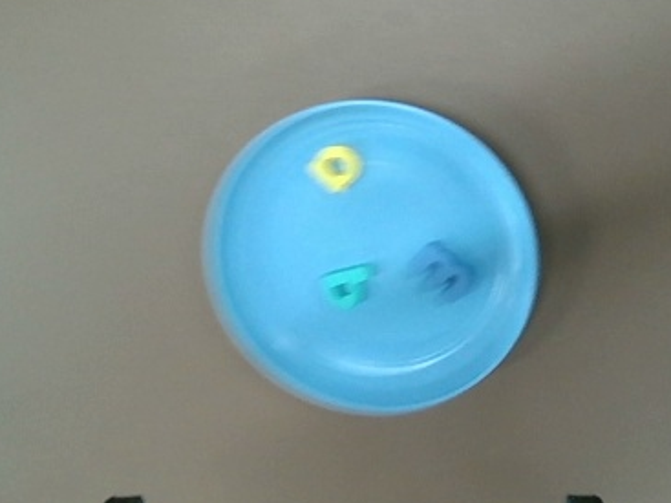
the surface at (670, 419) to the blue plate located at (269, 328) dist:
0.267 m
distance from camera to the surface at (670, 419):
0.443 m
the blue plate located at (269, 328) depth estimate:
0.459 m
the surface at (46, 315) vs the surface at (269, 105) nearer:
the surface at (269, 105)
